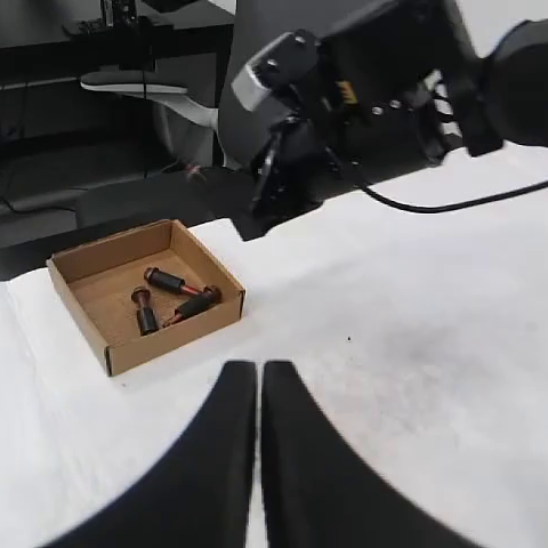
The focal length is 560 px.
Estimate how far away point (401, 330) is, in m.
0.60
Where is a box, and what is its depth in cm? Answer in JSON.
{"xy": [172, 338], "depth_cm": 54.7}
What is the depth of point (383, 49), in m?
0.35
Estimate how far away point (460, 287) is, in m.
0.67
